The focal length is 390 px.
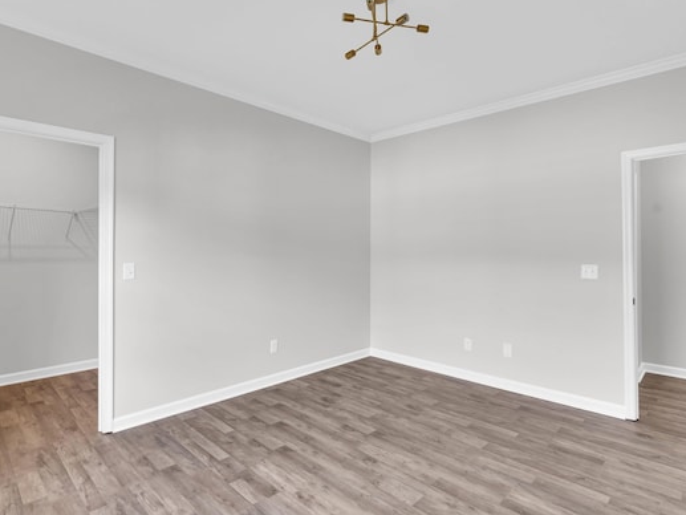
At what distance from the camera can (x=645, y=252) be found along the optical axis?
435 centimetres

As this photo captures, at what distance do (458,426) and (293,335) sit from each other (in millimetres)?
1795

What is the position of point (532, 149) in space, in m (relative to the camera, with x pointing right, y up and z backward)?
(1.73, 0.99, -3.59)

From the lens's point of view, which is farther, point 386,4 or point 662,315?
point 662,315

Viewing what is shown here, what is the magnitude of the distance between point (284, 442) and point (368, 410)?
2.67 feet

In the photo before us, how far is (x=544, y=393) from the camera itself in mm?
3521

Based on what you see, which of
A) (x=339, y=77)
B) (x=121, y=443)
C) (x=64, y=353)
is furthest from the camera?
(x=64, y=353)

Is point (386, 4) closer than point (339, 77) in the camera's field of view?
Yes

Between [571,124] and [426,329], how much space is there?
2.40 metres

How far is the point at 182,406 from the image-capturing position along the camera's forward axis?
3198mm

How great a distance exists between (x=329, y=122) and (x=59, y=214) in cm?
305

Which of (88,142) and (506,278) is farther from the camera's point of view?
(506,278)

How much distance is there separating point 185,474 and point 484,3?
3.23m

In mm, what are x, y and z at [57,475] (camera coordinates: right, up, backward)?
(-1658, -1265, -2310)

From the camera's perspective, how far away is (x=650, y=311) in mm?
4308

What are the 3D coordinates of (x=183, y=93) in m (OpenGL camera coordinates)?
(-1.30, 1.33, -3.16)

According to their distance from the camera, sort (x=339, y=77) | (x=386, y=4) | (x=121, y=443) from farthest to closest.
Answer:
(x=339, y=77) → (x=121, y=443) → (x=386, y=4)

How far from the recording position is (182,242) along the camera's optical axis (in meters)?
3.17

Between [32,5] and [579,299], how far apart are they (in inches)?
171

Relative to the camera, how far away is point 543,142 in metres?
3.52

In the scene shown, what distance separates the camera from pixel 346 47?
2.72 m

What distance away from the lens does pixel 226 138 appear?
3.45 meters

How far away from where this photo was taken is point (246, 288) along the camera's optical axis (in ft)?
11.9
